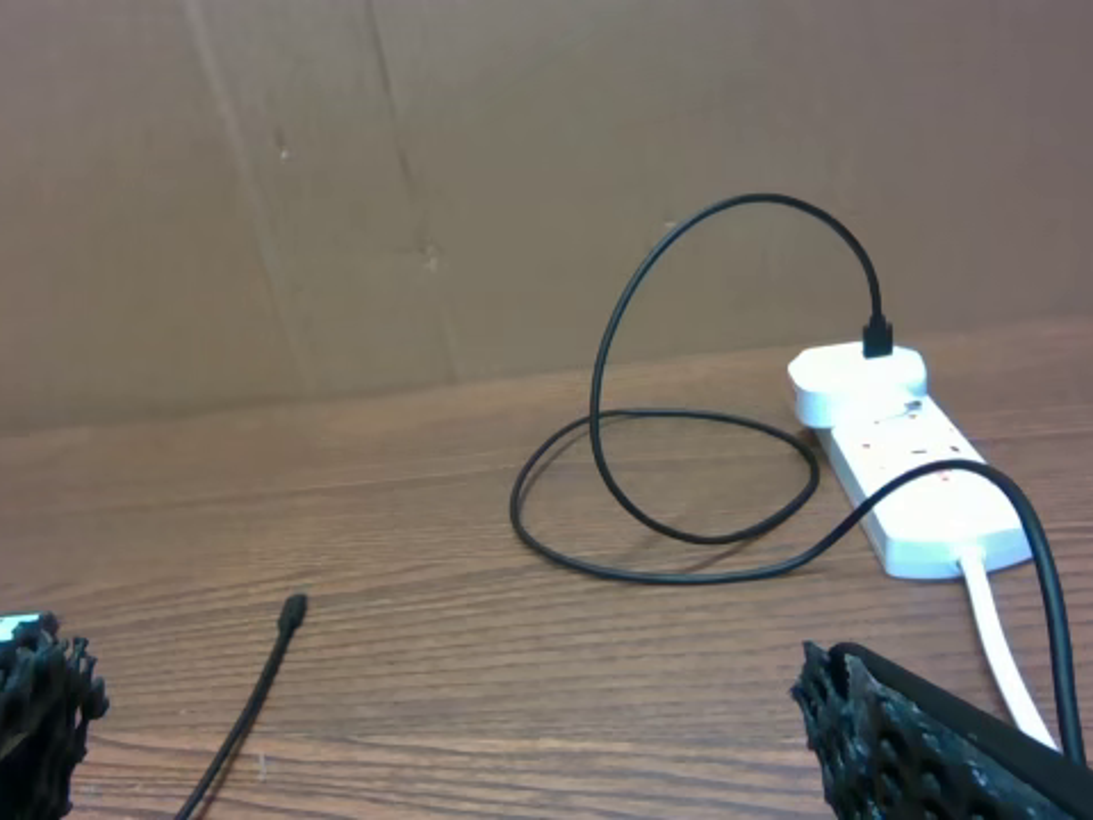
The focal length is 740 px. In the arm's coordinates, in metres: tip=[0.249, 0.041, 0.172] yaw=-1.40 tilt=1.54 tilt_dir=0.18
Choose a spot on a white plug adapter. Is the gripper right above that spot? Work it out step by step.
White plug adapter: pixel (884, 429)
Spot straight below the gripper: below the picture
Offset right in the picture: about 0.202 m
Offset up in the picture: about 0.286 m
Picture right, in the arm's axes = (cos(yaw), sin(yaw)) = (cos(-1.40), sin(-1.40)) = (0.170, -0.985)
Picture up, in the arm's axes = (-sin(yaw), cos(yaw)) = (0.985, 0.170)
Move = offset right * picture right + offset up * picture up = 0.202 * (0.170, -0.985) + 0.286 * (0.985, 0.170) = (0.316, -0.150) m
Target = tip + move = (0.249, 0.041) + (0.316, -0.150) = (0.565, -0.109) m
Length of the move = sqrt(0.316^2 + (-0.150)^2) = 0.350 m
Lined up (within 0.02 m)? 0.350 >= 0.02, so no
